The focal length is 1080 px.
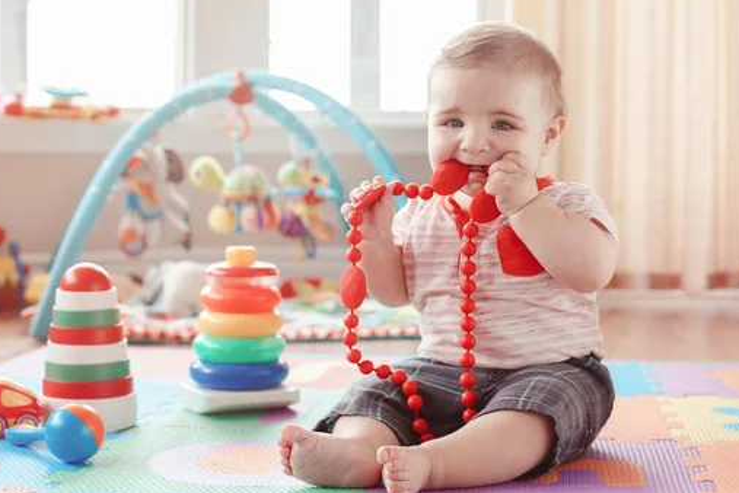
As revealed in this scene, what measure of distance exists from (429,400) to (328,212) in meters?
1.53

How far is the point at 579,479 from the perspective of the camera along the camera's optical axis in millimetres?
1095

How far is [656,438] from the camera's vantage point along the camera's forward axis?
128 centimetres

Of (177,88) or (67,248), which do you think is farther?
(177,88)

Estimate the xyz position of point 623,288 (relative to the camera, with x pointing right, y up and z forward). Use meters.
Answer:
(0.64, -0.10, 2.71)

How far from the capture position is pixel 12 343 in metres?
2.05

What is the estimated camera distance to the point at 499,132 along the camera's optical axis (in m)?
1.13

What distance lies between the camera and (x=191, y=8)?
2914 millimetres

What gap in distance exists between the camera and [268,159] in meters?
2.91

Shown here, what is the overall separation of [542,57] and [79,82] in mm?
2143

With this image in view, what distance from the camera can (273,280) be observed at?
58.0 inches

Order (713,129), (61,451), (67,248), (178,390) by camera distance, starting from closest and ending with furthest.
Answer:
1. (61,451)
2. (178,390)
3. (67,248)
4. (713,129)

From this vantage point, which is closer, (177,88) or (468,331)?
(468,331)

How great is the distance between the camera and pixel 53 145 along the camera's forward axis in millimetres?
2834

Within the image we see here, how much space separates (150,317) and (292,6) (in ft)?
3.54

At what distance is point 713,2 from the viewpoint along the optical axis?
2601 millimetres

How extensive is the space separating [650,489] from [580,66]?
1.77m

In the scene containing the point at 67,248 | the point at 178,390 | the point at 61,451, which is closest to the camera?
the point at 61,451

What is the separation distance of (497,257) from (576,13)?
1.63 meters

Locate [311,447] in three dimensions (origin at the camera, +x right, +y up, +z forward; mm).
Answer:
(-55, -188, 1015)

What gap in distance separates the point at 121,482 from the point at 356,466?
0.24m

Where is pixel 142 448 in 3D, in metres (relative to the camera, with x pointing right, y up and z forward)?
(-0.26, -0.23, 1.23)

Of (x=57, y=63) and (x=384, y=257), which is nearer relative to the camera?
(x=384, y=257)
